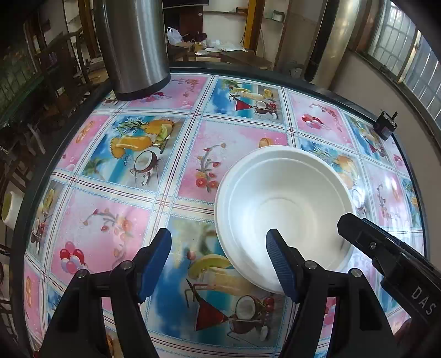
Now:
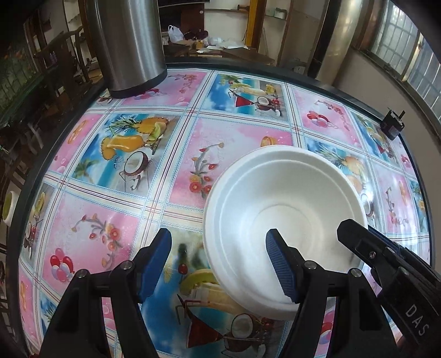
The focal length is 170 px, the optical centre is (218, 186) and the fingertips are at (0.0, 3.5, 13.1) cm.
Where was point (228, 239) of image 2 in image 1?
[234, 228]
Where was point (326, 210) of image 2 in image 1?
[321, 204]
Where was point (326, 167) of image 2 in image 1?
[320, 165]
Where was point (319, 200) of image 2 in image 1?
[314, 195]
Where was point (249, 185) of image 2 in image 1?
[251, 181]
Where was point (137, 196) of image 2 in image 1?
[148, 191]
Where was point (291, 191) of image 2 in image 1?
[288, 186]
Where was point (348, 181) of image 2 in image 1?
[339, 178]
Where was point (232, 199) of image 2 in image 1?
[236, 193]
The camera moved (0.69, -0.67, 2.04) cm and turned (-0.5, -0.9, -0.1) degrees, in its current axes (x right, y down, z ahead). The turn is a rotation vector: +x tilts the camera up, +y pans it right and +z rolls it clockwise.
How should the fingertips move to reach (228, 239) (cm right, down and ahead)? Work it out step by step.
In image 1: (234, 228)
Lens distortion: too large to triangulate
Estimated depth ≈ 11.7 cm
Right of the camera ≈ 0.7 cm
Down from the camera ≈ 3.8 cm
Offset = (right, down, depth) - fingertips = (0.7, 3.8, 11.7) - (0.0, 3.5, 13.1) = (0.7, 0.3, -1.4) cm
Between the fingers? yes
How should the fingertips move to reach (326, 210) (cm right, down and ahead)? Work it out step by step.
In image 1: (321, 204)
Lens distortion: too large to triangulate
Estimated depth ≈ 13.6 cm
Right of the camera ≈ 10.2 cm
Down from the camera ≈ 2.2 cm
Offset = (right, down, depth) - fingertips = (10.2, 2.2, 13.6) - (0.0, 3.5, 13.1) = (10.2, -1.3, 0.5) cm
Between the fingers? no
